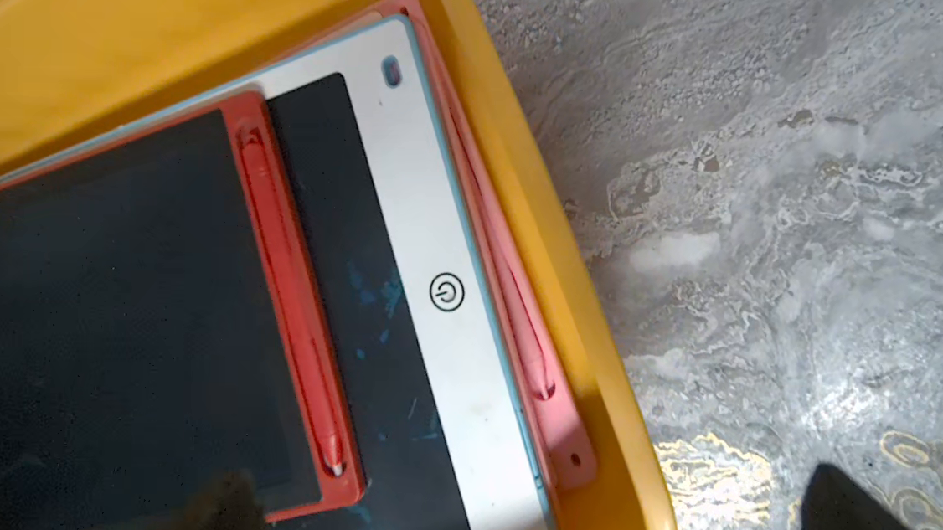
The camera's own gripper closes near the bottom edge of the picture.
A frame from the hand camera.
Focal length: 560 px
- How far must the end effector travel sideways and vertically to aim directly at the stylus?
A) 10.3 cm to the right and 0.6 cm up
B) 10.3 cm to the left and 0.6 cm up
- B)
- State whether the tablet at (x=450, y=525) appears left or right of the gripper.
A) right
B) left
- B)
- Tell me the up/down offset of the tablet at (x=450, y=525) relative to the end effector's line of sight in the wrist image.
A) 9.6 cm down
B) 9.6 cm up
- A)
